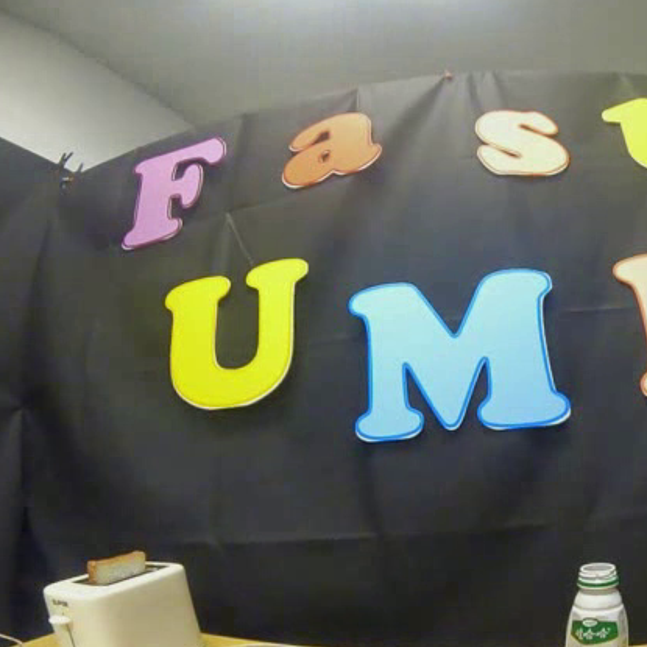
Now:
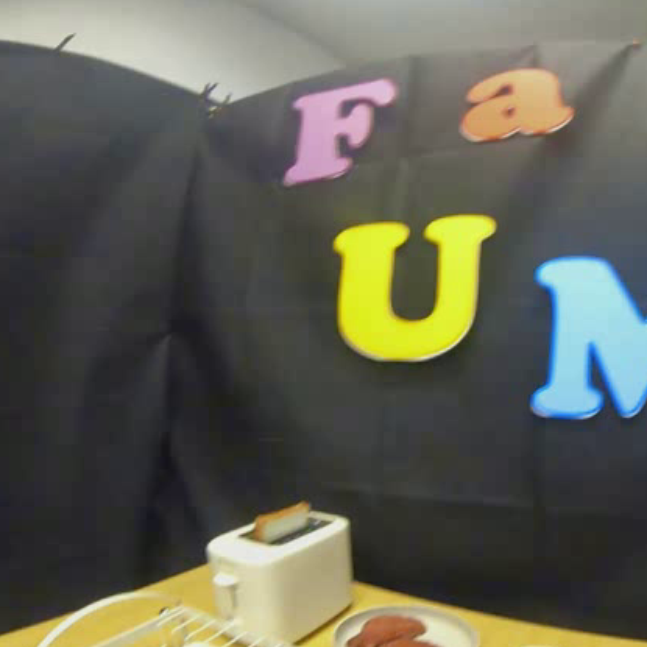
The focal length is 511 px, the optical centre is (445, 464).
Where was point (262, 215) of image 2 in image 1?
[103, 281]
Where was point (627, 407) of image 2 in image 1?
[449, 420]
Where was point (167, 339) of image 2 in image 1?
[22, 408]
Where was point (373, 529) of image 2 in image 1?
[222, 579]
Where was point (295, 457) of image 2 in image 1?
[142, 517]
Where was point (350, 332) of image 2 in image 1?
[181, 386]
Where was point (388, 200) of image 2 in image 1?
[214, 254]
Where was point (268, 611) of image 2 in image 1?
out of view
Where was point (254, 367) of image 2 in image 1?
[99, 429]
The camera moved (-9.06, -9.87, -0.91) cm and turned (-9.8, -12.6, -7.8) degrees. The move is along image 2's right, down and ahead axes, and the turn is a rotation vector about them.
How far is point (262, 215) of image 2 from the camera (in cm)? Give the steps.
Same point in image 1: (103, 281)
Lens distortion: too large to triangulate
Estimated depth ≈ 96.9 cm
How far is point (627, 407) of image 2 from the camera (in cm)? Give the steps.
Same point in image 1: (449, 420)
Lens distortion: too large to triangulate
Estimated depth ≈ 78.0 cm
